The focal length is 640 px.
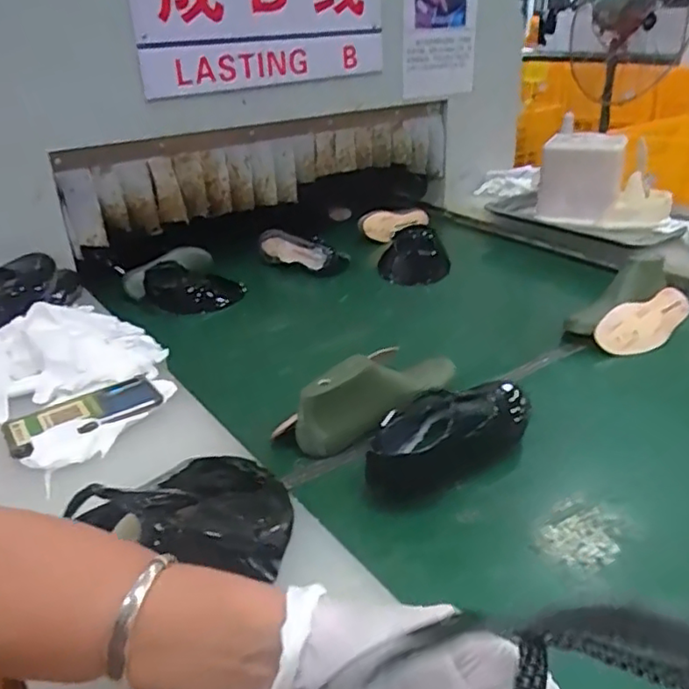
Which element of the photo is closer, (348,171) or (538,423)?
(538,423)

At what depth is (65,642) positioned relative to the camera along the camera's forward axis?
0.922ft

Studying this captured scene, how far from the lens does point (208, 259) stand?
1265 millimetres

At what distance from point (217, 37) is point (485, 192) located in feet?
2.35

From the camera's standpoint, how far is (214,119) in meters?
1.12

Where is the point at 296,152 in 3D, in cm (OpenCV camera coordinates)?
(-9.1, -36.5, 121.2)

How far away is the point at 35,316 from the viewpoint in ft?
2.66

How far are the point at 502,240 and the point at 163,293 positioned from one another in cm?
72.7

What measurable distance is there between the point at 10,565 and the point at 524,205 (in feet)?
4.09

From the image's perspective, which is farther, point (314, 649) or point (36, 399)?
point (36, 399)

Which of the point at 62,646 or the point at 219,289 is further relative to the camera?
the point at 219,289

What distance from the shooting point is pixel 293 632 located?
0.26 m

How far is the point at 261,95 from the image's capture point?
3.657 feet

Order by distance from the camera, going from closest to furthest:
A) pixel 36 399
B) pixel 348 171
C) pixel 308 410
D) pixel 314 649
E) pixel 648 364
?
pixel 314 649
pixel 308 410
pixel 36 399
pixel 648 364
pixel 348 171

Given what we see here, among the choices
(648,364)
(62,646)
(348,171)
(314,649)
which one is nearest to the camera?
(314,649)

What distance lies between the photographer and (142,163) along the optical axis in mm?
1099

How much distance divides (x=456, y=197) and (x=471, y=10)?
0.40 metres

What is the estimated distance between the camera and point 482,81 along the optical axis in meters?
1.35

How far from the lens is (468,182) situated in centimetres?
148.2

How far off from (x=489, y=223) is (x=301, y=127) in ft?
1.54

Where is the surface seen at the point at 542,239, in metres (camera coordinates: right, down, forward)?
(0.402, -0.213, 1.293)

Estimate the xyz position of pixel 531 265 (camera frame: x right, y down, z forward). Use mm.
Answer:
(381, -162, 1294)

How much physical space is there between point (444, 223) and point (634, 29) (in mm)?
1493
